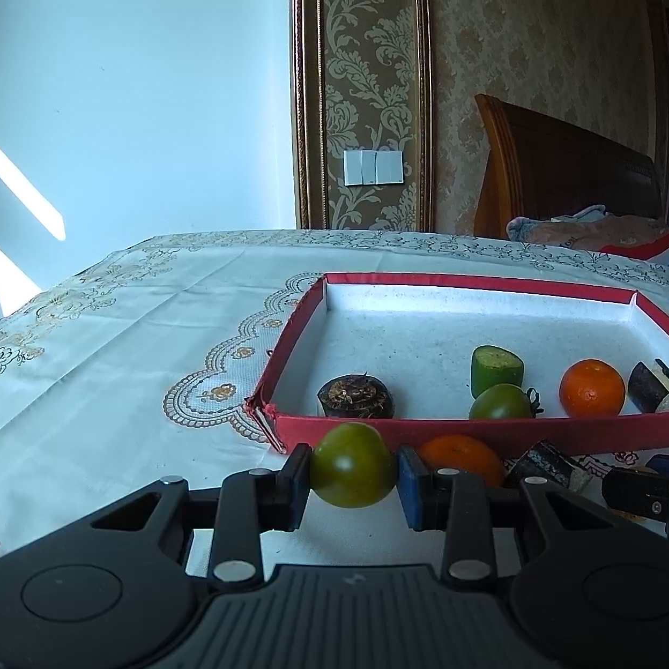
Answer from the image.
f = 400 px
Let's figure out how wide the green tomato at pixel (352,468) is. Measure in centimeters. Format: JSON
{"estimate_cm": 3.0}
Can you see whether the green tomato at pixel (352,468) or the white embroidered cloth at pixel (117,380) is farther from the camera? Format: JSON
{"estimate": "white embroidered cloth"}
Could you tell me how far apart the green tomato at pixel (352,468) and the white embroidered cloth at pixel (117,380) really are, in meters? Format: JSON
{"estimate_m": 0.225}
